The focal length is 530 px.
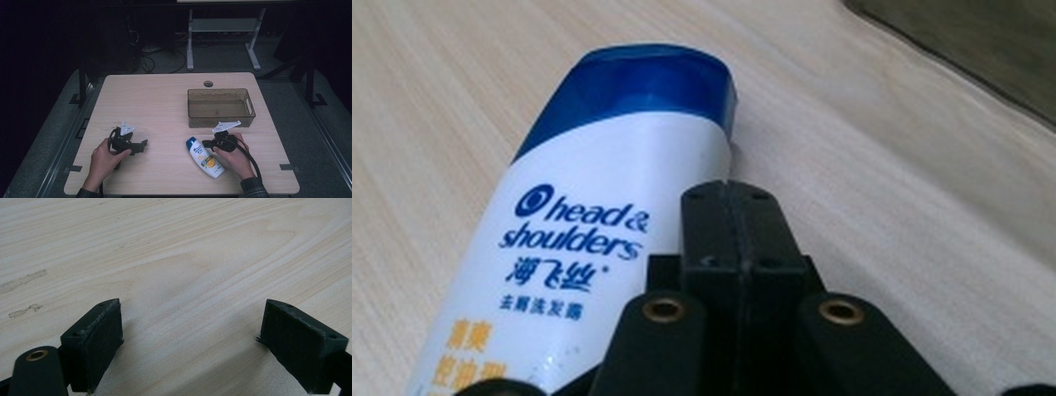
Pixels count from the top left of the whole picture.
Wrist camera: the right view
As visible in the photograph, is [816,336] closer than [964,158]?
Yes

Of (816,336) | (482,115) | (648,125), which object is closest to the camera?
(816,336)

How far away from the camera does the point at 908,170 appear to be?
0.144 meters

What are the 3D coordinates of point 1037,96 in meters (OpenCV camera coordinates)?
(0.085, -0.026, 0.139)

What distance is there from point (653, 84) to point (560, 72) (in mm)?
63

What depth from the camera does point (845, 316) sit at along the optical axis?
71 mm

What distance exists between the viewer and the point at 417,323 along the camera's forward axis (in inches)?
5.48

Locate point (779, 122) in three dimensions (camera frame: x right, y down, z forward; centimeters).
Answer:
(2.2, -2.2, 15.6)

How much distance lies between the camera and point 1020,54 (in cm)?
13.5

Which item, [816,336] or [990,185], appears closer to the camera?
[816,336]

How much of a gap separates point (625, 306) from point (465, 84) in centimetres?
14.0

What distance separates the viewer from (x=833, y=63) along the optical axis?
0.534 feet

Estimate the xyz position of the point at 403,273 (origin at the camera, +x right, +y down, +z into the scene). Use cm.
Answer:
(-8.6, 2.2, 14.7)

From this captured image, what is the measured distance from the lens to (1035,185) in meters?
0.139

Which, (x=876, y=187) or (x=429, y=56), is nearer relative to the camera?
(x=876, y=187)

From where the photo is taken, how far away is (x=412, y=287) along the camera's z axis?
144 millimetres

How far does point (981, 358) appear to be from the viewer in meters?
0.122

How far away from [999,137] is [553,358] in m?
0.127

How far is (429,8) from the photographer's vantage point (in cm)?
19.7

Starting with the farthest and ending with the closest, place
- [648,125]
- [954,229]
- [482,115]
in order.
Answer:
1. [482,115]
2. [954,229]
3. [648,125]

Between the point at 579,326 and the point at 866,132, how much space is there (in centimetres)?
9.8

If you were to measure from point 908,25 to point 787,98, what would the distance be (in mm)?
40

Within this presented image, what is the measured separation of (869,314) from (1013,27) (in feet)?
0.320
